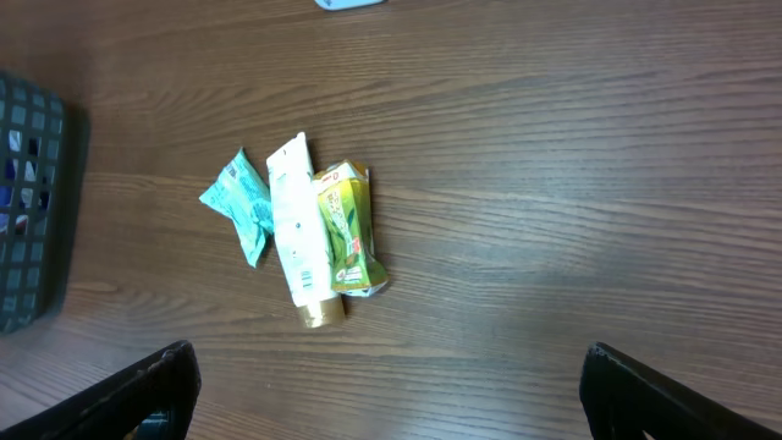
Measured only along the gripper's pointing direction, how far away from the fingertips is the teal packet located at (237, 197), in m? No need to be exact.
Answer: The teal packet located at (237, 197): 0.37 meters.
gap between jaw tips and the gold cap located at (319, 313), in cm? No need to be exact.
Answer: The fingertips are 32 centimeters from the gold cap located at (319, 313).
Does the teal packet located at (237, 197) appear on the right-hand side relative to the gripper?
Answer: No
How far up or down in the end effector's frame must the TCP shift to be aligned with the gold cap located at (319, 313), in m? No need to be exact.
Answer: For the arm to point straight at the gold cap located at (319, 313), its up/down shift in the tool frame is 0.19 meters down.
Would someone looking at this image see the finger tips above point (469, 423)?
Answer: Yes.
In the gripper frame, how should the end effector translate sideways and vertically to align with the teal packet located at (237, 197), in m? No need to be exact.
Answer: The in-plane displacement from the gripper axis to the teal packet located at (237, 197) amounts to 0.18 meters to the left and 0.10 meters down.
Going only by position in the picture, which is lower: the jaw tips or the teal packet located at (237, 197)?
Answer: The jaw tips are lower in the picture.
